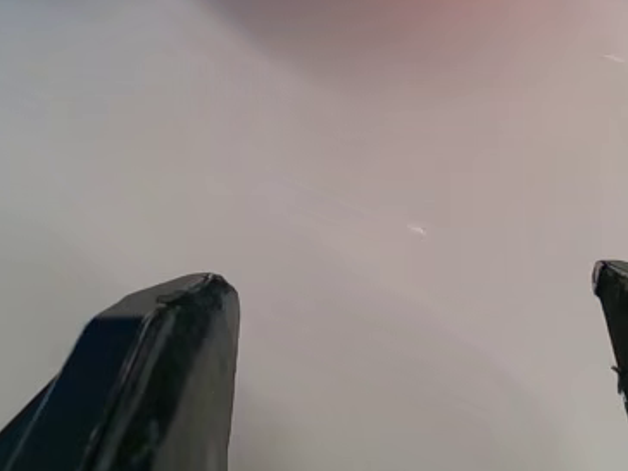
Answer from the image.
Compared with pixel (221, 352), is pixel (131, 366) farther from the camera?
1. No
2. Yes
1.
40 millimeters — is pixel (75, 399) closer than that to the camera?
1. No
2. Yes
1.
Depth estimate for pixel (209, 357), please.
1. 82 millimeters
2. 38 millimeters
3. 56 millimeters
1.
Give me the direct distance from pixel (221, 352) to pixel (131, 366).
24 millimeters
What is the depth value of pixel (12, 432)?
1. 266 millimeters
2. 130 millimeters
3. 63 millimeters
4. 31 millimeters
3.
